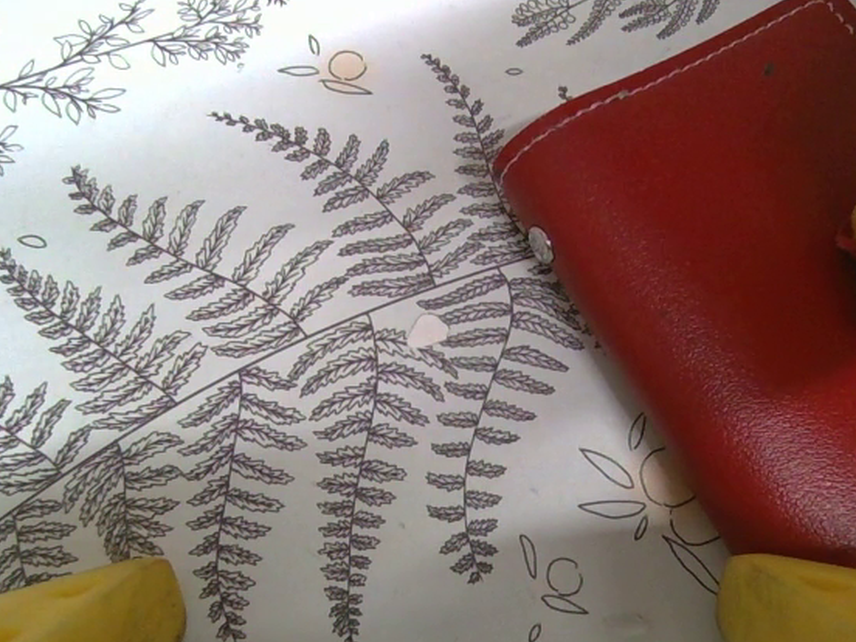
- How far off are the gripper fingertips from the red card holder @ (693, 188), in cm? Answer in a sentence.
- The gap from the gripper tips to the red card holder @ (693, 188) is around 7.1 centimeters.
